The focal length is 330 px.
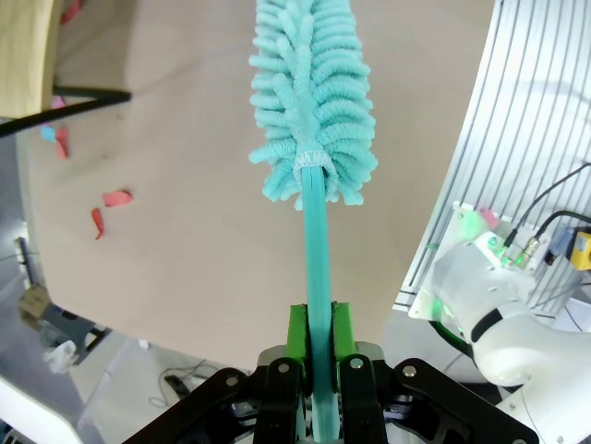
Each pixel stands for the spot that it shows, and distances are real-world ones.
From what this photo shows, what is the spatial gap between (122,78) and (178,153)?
0.123 meters

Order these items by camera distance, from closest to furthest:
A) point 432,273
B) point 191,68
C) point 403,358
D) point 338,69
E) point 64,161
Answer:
1. point 338,69
2. point 191,68
3. point 64,161
4. point 432,273
5. point 403,358

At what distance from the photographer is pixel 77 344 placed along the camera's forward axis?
1312mm

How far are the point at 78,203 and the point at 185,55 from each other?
26.9 centimetres

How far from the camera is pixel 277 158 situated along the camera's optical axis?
0.486 ft

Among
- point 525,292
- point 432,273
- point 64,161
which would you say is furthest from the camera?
point 432,273

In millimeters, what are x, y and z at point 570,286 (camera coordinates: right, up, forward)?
(618, -133, 579)

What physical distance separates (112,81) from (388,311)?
0.483 metres

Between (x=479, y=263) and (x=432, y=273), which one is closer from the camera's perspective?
(x=479, y=263)

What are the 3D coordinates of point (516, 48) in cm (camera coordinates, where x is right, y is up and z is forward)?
(35.2, 29.0, 40.6)

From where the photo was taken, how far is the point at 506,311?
1.279ft

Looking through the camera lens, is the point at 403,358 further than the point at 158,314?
Yes

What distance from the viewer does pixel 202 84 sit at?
1.132ft

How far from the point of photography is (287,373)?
0.098 meters

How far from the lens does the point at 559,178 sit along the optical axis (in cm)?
48.6

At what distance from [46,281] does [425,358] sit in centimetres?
169.6

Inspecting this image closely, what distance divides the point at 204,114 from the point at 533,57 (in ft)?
1.708

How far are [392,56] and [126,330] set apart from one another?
58.2cm

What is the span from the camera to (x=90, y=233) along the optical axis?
1.447 feet

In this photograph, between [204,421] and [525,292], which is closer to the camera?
[204,421]

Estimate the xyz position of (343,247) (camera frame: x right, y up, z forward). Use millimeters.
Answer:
(55, -24, 420)

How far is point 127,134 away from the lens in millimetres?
374

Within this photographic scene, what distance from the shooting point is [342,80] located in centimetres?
14.2
